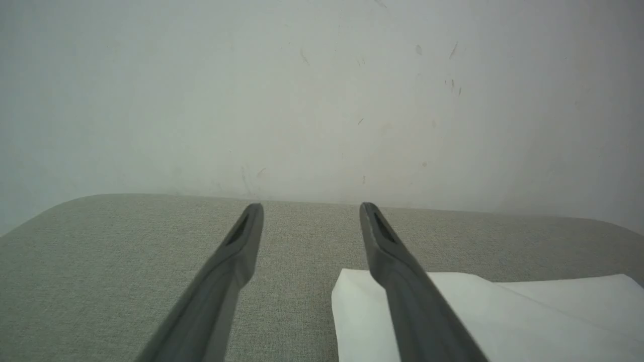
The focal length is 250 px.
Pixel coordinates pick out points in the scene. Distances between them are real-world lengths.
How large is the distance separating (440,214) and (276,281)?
11.48 inches

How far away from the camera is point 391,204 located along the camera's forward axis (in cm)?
58.9

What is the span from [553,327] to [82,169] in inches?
32.57

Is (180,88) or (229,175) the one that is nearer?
(180,88)

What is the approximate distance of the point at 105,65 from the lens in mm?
440

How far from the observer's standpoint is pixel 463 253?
31.2 cm

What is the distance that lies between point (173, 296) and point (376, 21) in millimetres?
479

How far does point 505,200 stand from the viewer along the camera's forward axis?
1.924ft

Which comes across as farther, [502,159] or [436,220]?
[502,159]

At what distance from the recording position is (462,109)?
0.485 metres

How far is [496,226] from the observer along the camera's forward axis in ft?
1.257

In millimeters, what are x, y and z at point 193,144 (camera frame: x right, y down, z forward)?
(-263, -68, 517)

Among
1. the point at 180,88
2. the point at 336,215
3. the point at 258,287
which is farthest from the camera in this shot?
the point at 180,88

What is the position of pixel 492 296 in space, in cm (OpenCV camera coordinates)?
(17.0, 11.7, 23.6)

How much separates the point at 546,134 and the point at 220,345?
27.28 inches

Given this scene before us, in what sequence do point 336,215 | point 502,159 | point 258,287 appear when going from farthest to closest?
point 502,159 > point 336,215 > point 258,287

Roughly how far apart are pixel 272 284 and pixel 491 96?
0.517 metres

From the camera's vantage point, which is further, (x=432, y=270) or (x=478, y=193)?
(x=478, y=193)

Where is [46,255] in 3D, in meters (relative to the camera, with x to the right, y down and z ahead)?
(-0.312, 0.090, 0.267)

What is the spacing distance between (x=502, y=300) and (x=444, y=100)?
368 mm

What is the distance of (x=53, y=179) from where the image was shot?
54.6 centimetres

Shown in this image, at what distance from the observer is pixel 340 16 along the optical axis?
0.410 m

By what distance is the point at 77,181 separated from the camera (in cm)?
55.1
